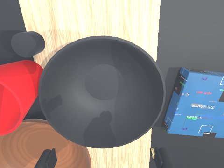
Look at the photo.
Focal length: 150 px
Tell me the distance from the viewpoint to the bolt located at x=153, y=153.
About 33.2 cm
I'm trying to figure out if the box located at x=216, y=105 or the cylinder located at x=28, y=44 is closer to the camera. Which?
The cylinder
what is distance of the bowl located at x=101, y=92 to the camera
About 27.2 cm
Range to pixel x=89, y=17?
About 22.7 cm
Depth check: which is nearer the camera, pixel x=159, y=119 or pixel x=88, y=27?
Pixel x=88, y=27
I'd like to know which is nearer the camera: pixel x=143, y=133 or pixel x=180, y=144.
Pixel x=143, y=133
Please report the distance between the lens and pixel x=137, y=70.
About 24.4 cm
the depth at pixel x=170, y=35?
About 24.1 cm
